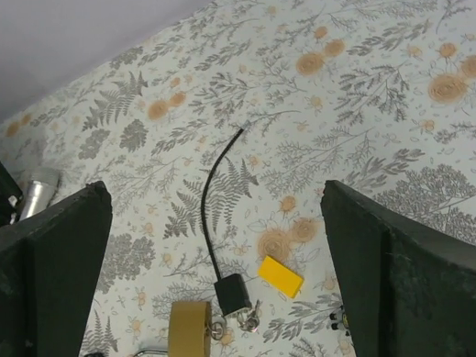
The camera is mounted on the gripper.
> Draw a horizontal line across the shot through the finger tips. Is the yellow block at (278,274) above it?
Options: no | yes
no
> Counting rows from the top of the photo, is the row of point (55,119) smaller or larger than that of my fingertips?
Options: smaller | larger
smaller
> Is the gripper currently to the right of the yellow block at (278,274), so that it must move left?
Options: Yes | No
No
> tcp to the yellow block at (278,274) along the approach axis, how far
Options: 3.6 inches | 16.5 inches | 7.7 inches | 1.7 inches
3.6 inches
